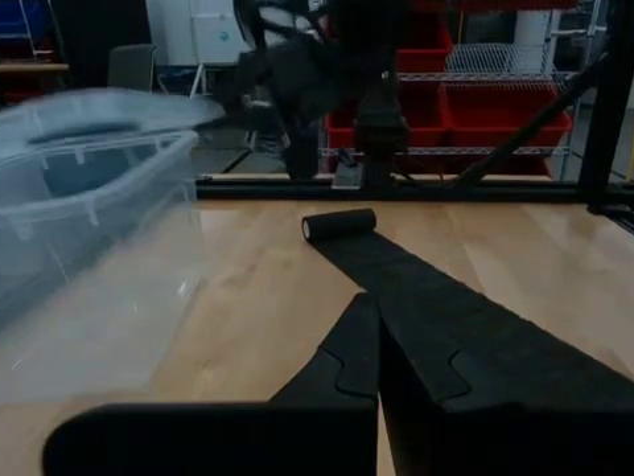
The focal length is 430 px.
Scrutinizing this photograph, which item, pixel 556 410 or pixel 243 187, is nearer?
pixel 556 410

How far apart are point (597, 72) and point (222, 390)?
2.315 feet

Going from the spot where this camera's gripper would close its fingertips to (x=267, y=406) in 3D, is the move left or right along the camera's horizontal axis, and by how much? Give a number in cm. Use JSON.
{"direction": "left", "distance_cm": 2.1}

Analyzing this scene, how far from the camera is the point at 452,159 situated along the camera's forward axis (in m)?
2.12

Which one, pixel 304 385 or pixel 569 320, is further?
pixel 569 320

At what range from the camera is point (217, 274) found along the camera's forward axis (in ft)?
1.72

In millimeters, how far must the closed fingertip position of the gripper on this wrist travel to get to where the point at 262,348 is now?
299

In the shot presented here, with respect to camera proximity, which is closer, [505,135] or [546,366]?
[546,366]

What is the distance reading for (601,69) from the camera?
63.7 cm

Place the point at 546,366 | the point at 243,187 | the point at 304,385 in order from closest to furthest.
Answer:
the point at 304,385 < the point at 546,366 < the point at 243,187

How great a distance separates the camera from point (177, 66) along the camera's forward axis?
16.498 ft

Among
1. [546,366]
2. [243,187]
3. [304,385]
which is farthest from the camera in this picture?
[243,187]

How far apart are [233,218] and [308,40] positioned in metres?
0.37

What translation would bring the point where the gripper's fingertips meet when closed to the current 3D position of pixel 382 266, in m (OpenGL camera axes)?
(0.065, -0.015, -0.420)

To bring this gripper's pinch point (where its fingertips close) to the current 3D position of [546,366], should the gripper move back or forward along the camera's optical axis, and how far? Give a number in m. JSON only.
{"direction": "forward", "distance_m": 0.236}

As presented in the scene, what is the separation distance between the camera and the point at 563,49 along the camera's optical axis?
7.796ft

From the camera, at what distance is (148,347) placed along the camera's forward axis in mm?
381

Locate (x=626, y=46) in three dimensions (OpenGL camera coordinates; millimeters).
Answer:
(468, 289, -615)

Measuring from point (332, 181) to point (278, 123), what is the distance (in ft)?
1.32

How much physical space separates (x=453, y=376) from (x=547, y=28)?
2822mm

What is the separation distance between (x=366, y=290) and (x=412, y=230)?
0.19 m

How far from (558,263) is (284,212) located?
0.42 m

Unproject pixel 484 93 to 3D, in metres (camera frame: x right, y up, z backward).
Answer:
(0.865, 0.748, -2.163)

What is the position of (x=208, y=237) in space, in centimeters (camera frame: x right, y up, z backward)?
(-15.8, 0.1, -63.5)

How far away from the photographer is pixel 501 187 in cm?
74.9

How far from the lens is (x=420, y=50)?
6.370 feet

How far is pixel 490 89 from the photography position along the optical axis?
7.090 feet
